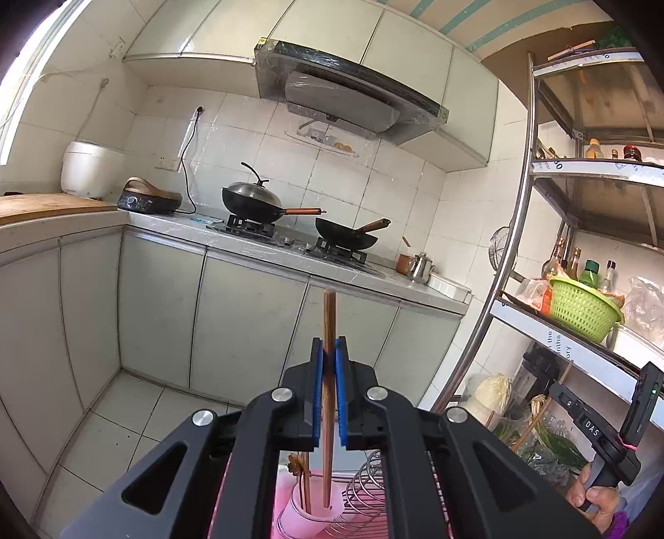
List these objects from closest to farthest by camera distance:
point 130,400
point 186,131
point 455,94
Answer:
1. point 130,400
2. point 455,94
3. point 186,131

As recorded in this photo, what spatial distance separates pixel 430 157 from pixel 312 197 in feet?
2.585

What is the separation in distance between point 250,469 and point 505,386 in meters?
0.745

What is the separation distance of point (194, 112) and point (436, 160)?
152.6 cm

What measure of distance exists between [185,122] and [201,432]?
65.70 inches

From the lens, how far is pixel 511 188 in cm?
95.4

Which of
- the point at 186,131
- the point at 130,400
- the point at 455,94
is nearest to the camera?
the point at 130,400

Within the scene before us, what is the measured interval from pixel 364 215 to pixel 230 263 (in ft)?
2.981

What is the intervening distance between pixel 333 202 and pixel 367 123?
51.6cm

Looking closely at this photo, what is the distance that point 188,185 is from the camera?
4.063ft

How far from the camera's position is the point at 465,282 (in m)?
1.187

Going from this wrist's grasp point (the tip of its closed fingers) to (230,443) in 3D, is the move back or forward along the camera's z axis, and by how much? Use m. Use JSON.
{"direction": "back", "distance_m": 0.067}

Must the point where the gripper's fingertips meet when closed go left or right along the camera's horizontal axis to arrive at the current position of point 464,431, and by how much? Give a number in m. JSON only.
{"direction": "right", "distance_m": 0.041}

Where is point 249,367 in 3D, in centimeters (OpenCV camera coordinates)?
(-33.9, 36.6, 99.8)

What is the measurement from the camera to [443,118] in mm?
896

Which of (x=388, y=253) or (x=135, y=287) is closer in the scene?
(x=135, y=287)

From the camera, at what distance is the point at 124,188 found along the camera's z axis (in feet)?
2.382

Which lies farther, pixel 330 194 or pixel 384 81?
pixel 330 194

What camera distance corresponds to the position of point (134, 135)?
105.4 centimetres

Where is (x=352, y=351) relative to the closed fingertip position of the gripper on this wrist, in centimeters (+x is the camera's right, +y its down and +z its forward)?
(10.0, 26.7, 93.5)

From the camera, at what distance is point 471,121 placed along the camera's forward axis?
103.2 centimetres

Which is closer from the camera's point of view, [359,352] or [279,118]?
[359,352]

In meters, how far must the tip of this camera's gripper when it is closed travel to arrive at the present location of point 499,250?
0.645

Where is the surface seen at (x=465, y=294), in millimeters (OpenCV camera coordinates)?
(661, 65, 1125)

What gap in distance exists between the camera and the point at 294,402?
0.257 feet

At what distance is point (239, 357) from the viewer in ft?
3.205

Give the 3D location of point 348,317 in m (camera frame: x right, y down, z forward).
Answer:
(0.077, 0.148, 1.017)
